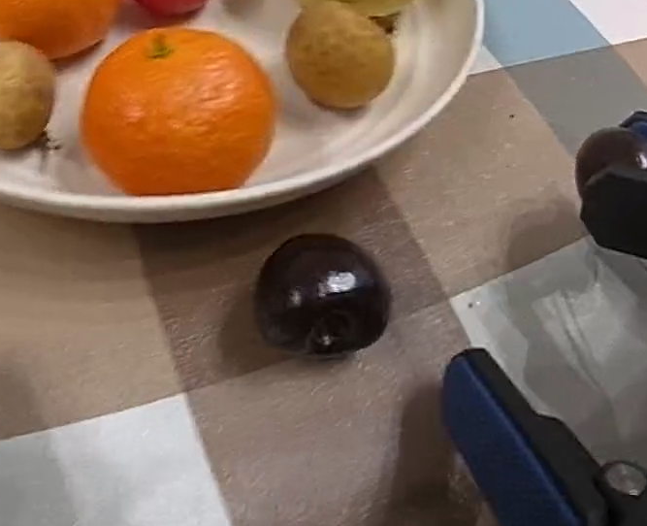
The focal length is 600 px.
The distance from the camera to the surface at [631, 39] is 21.8 cm.
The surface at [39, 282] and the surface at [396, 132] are 8.7 cm apart.
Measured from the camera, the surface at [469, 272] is 14.7 cm away.
